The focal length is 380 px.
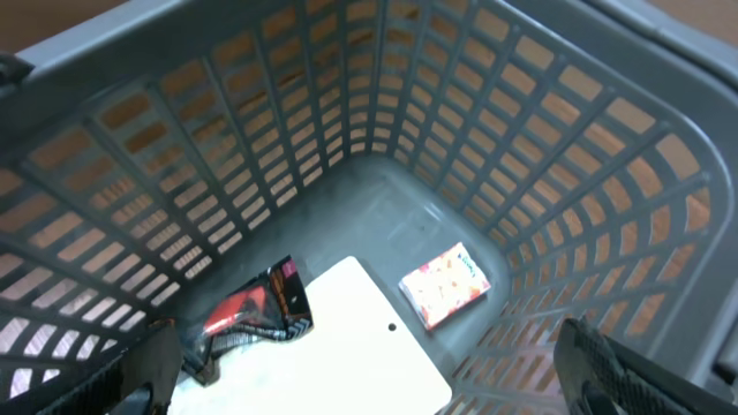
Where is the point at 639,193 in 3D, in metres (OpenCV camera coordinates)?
(0.170, -0.010, 0.233)

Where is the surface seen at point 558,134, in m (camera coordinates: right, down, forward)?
(0.133, -0.052, 0.261)

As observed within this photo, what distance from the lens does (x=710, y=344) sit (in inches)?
5.71

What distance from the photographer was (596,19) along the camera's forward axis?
0.653 ft

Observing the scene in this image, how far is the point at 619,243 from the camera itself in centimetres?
24.4

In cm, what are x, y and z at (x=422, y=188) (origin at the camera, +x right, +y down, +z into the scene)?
(5.9, -2.2, 41.8)

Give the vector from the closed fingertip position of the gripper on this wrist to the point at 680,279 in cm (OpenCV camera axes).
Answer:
(15.3, 0.1, 8.5)

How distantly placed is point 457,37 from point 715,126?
16.2 cm

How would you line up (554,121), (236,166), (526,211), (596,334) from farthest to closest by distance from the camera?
(526,211) → (236,166) → (554,121) → (596,334)

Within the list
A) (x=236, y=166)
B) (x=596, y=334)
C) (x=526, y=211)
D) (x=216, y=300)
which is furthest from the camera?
(x=216, y=300)

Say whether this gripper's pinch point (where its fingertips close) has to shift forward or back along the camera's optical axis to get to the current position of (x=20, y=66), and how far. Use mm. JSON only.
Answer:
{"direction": "forward", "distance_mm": 63}

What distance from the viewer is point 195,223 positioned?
307 mm

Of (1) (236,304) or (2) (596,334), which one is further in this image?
(1) (236,304)

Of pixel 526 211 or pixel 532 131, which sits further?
pixel 526 211

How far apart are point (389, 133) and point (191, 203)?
20.7cm

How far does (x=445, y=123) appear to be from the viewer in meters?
0.337

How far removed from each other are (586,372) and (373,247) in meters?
0.315

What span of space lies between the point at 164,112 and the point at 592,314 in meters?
0.284

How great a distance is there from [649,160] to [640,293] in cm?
8.0

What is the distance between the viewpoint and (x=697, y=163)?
0.198 metres

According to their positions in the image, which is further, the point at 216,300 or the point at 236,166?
the point at 216,300

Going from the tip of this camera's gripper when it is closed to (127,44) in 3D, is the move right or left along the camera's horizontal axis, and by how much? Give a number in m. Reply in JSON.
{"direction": "left", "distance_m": 0.117}

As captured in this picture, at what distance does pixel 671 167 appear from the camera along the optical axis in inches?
8.32

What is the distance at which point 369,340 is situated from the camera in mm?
337

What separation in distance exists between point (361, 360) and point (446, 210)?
179 millimetres

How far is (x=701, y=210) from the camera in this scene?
19.7cm

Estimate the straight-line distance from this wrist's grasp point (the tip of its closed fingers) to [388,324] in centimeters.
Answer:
26.1
